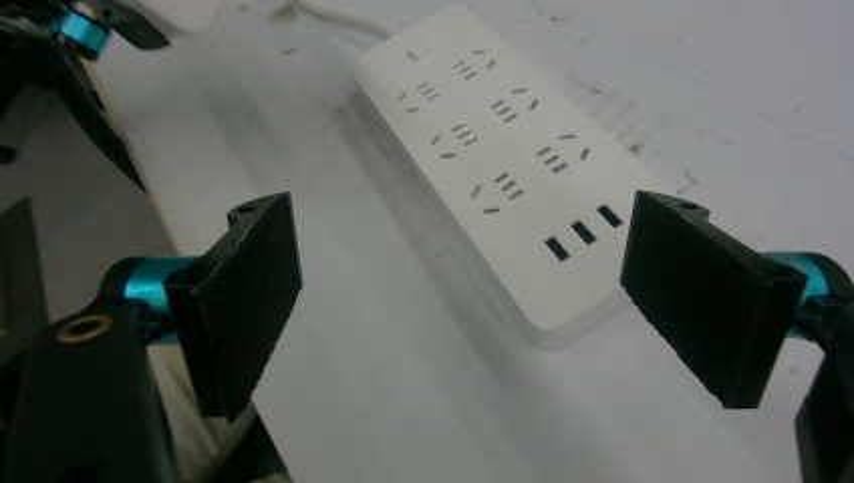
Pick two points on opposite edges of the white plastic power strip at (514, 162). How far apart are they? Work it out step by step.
Actual size ≈ 8.5 cm
Opposite edges: (448, 209), (584, 115)
Apparent size = √((584 - 448)² + (209 - 115)²) = 165 px
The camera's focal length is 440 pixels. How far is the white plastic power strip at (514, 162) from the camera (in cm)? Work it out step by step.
Distance = focal length × actual size / apparent size = 440 × 8.5 / 165 = 22.7 cm
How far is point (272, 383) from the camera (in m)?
0.225
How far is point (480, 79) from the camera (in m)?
0.251
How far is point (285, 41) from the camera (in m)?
0.365
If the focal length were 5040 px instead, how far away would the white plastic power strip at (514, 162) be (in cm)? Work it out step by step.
Distance = focal length × actual size / apparent size = 5040 × 8.5 / 165 = 259.6 cm
